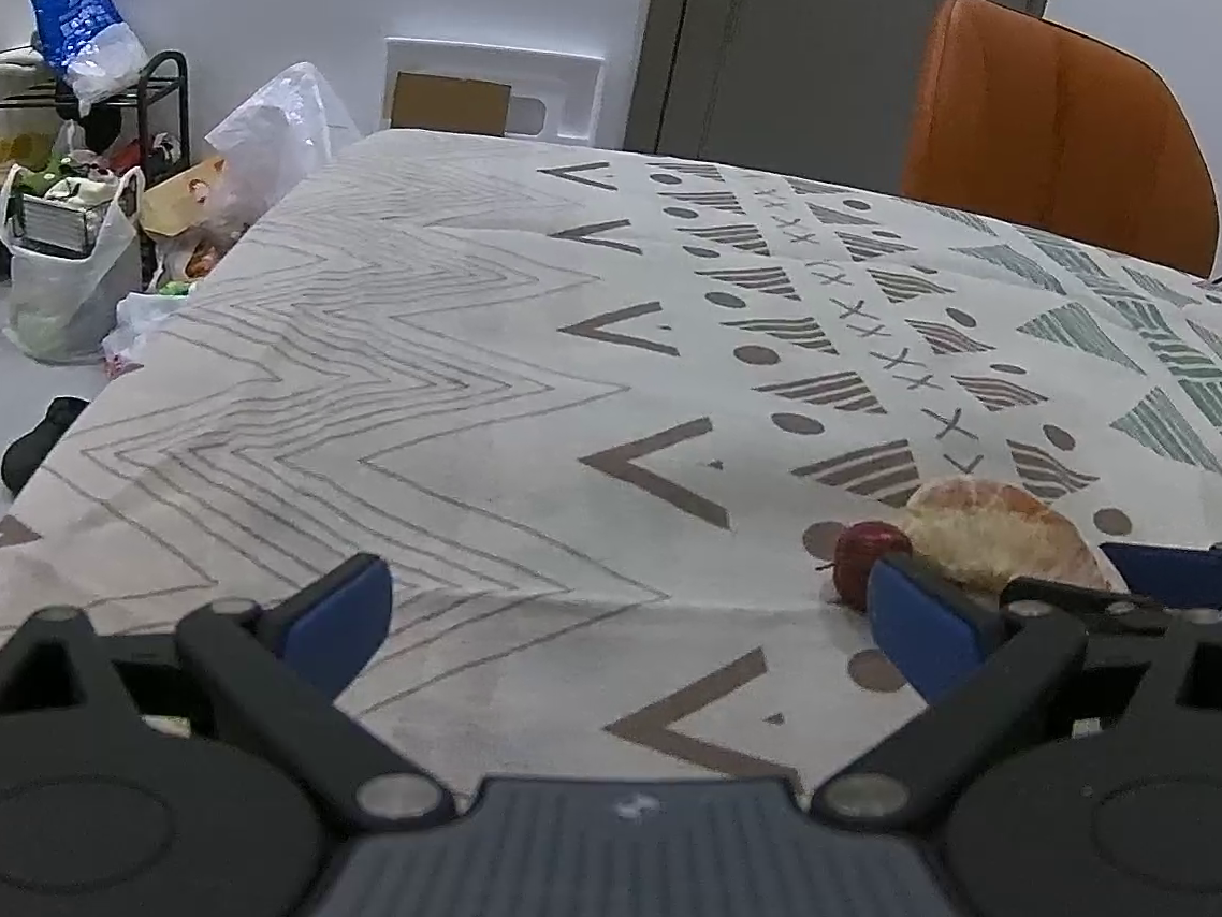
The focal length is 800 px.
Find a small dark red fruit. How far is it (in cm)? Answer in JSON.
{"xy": [847, 579], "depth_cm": 20.6}
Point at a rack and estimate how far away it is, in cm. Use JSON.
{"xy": [156, 85], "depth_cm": 139.1}
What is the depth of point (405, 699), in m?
0.159
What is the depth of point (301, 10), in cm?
144.9
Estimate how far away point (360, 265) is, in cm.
31.5
